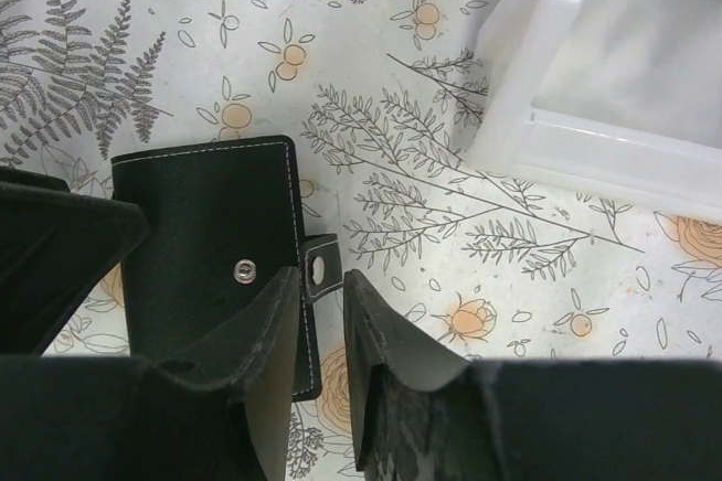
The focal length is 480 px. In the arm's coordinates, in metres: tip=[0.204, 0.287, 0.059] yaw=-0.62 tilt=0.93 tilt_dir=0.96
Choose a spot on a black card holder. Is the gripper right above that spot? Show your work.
Black card holder: pixel (215, 191)
Going straight down, the gripper lands at: (322, 275)
Error right in the image ≈ -0.041 m
Error up in the image ≈ 0.032 m
Image right, in the arm's axes = (cos(yaw), sin(yaw)) = (cos(-0.62), sin(-0.62)) = (0.814, -0.581)
Image up, in the arm's axes = (-sin(yaw), cos(yaw)) = (0.581, 0.814)
Move = error right × image right + error up × image up = -0.041 × (0.814, -0.581) + 0.032 × (0.581, 0.814) = (-0.015, 0.050) m
Goal = tip + move = (0.204, 0.287) + (-0.015, 0.050) = (0.189, 0.337) m
Distance to move = √((-0.015)² + 0.050²) = 0.052 m
Lined up (within 0.02 m)? 0.052 ≥ 0.02, so no
